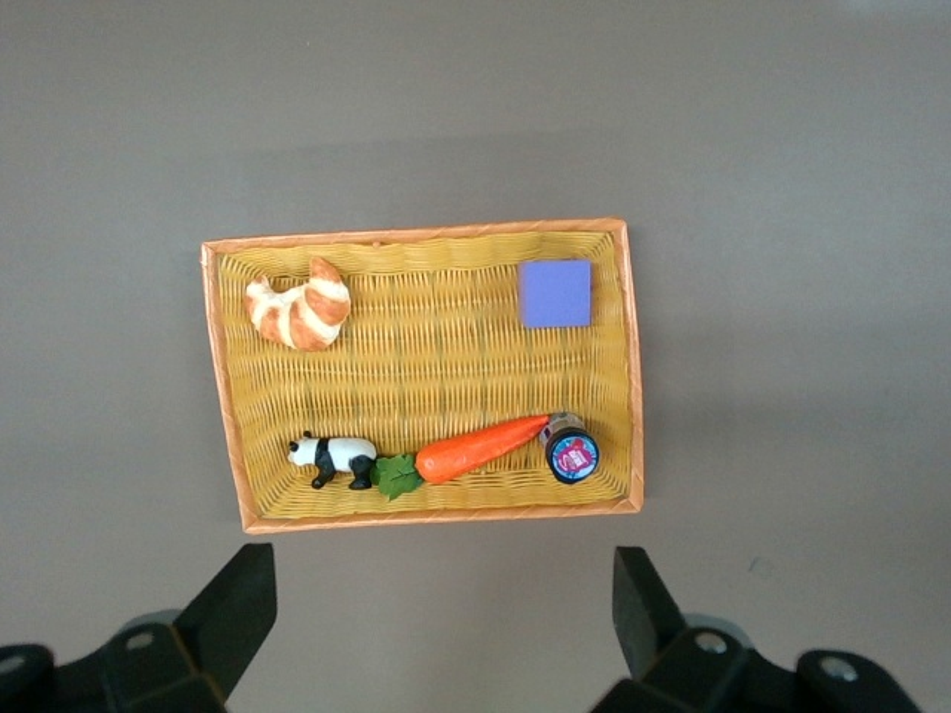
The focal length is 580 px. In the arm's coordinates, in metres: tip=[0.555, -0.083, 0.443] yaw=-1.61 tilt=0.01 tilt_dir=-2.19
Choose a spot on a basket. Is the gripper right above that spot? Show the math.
Basket: pixel (434, 357)
Where the gripper would land: (466, 382)
Error right in the image ~ -0.033 m
Error up in the image ~ 0.027 m
Image right, in the arm's axes = (cos(yaw), sin(yaw)) = (cos(-1.61), sin(-1.61)) = (-0.039, -0.999)
Image up, in the arm's axes = (-sin(yaw), cos(yaw)) = (0.999, -0.039)
Move = error right * image right + error up * image up = -0.033 * (-0.039, -0.999) + 0.027 * (0.999, -0.039) = (0.028, 0.032) m
Goal = tip + move = (0.555, -0.083) + (0.028, 0.032) = (0.583, -0.051) m
Distance to move = sqrt(0.028**2 + 0.032**2) = 0.043 m
Lined up (within 0.02 m)? 0.043 >= 0.02, so no
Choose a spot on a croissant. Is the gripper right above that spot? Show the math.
Croissant: pixel (302, 318)
Where the gripper would land: (466, 382)
Error right in the image ~ -0.155 m
Error up in the image ~ 0.070 m
Image right, in the arm's axes = (cos(yaw), sin(yaw)) = (cos(-1.61), sin(-1.61)) = (-0.039, -0.999)
Image up, in the arm's axes = (-sin(yaw), cos(yaw)) = (0.999, -0.039)
Move = error right * image right + error up * image up = -0.155 * (-0.039, -0.999) + 0.070 * (0.999, -0.039) = (0.076, 0.152) m
Goal = tip + move = (0.555, -0.083) + (0.076, 0.152) = (0.631, 0.069) m
Distance to move = sqrt(0.076**2 + 0.152**2) = 0.170 m
Lined up (within 0.02 m)? 0.170 >= 0.02, so no
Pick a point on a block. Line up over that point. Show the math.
Block: pixel (553, 285)
Where the gripper would land: (466, 382)
Error right in the image ~ 0.082 m
Error up in the image ~ 0.096 m
Image right, in the arm's axes = (cos(yaw), sin(yaw)) = (cos(-1.61), sin(-1.61)) = (-0.039, -0.999)
Image up, in the arm's axes = (-sin(yaw), cos(yaw)) = (0.999, -0.039)
Move = error right * image right + error up * image up = 0.082 * (-0.039, -0.999) + 0.096 * (0.999, -0.039) = (0.093, -0.086) m
Goal = tip + move = (0.555, -0.083) + (0.093, -0.086) = (0.648, -0.169) m
Distance to move = sqrt(0.093**2 + (-0.086)**2) = 0.127 m
Lined up before the move (within 0.02 m)? 0.127 >= 0.02, so no
